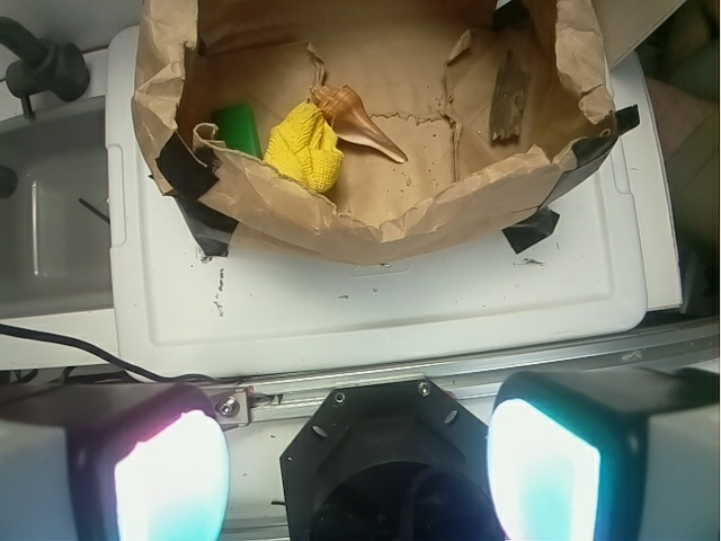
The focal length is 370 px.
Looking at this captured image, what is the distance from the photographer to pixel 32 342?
0.978ft

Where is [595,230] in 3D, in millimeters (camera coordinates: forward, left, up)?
(284, -200, 36)

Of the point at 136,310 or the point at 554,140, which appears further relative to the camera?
the point at 136,310

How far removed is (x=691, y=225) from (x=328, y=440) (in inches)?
13.52

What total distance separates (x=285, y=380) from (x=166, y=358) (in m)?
0.094

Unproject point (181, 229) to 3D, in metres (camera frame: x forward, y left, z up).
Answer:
(0.288, 0.126, 0.036)

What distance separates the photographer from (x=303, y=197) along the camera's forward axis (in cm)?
15.7

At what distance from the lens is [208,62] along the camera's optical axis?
0.291m

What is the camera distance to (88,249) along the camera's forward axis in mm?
372

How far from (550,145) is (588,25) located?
68 mm

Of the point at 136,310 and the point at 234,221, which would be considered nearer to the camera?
the point at 234,221

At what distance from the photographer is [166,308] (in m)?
0.285

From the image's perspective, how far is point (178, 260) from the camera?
0.941ft

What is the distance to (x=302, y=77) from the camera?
0.290 m

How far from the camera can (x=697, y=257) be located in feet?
0.934

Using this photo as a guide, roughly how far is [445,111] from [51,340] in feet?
1.229

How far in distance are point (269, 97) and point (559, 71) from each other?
204 millimetres

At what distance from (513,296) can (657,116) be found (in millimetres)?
211

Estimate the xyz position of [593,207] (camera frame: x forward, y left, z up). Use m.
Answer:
(0.285, -0.199, 0.054)

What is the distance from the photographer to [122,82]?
29.7cm
